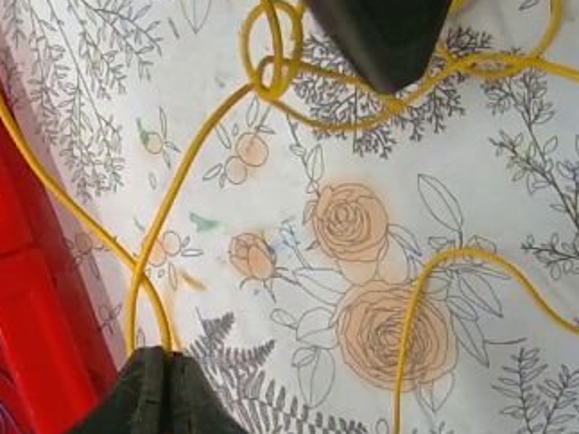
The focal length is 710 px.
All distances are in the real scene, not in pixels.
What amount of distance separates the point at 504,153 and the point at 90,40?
15.6cm

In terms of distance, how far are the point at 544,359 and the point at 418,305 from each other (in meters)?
0.04

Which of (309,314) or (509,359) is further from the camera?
(309,314)

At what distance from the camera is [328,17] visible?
12.0 centimetres

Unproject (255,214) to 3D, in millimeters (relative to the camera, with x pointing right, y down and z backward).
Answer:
(-13, -1, -255)

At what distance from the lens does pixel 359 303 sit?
0.25 metres

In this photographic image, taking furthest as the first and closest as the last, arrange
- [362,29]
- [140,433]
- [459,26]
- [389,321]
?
[389,321]
[459,26]
[362,29]
[140,433]

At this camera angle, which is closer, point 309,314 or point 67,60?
point 309,314

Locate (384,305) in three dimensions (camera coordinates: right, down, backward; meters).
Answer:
(0.031, 0.030, -0.242)

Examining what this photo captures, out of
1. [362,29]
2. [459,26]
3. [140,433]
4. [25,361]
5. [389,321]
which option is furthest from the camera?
[25,361]

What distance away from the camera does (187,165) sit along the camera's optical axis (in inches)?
10.14

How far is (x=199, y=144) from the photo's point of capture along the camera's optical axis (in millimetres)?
255

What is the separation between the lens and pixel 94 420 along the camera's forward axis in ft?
0.32

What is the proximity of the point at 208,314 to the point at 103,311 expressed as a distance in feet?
0.18

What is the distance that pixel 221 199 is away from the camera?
260mm

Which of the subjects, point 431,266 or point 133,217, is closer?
point 431,266

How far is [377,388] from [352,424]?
0.02 meters

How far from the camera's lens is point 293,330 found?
25.9 cm

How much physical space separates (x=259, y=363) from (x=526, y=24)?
5.66 inches

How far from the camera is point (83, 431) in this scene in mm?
92

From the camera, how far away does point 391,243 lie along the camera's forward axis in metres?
0.24

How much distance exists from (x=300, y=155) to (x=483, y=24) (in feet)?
0.22

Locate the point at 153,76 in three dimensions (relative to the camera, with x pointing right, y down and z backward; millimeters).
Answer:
(-51, -52, -262)
